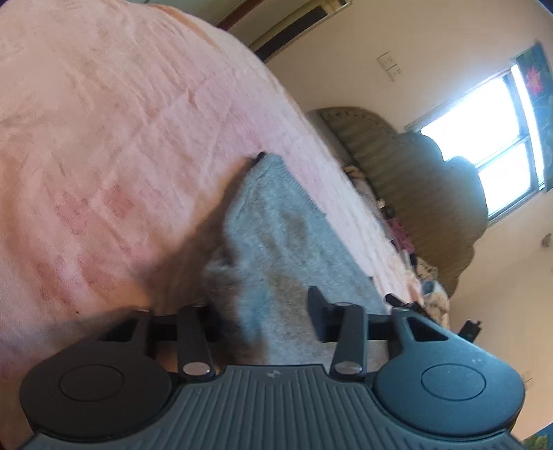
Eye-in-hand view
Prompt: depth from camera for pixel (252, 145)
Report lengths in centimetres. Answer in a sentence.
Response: The z-distance from the camera to pixel (252, 145) is 31.1 centimetres.

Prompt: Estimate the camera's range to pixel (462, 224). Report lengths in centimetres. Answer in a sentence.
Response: Relative to the camera, pixel (462, 224) sits at a depth of 156.2 centimetres.

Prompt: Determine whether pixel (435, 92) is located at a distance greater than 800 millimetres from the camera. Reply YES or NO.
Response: YES

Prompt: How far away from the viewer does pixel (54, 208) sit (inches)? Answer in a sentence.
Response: The depth of pixel (54, 208) is 3.7 inches.

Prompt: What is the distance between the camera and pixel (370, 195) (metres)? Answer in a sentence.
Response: From where the picture was taken, pixel (370, 195) is about 1.275 metres away.

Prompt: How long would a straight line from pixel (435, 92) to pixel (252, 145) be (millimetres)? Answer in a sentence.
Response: The distance of pixel (435, 92) from pixel (252, 145) is about 1507 millimetres.

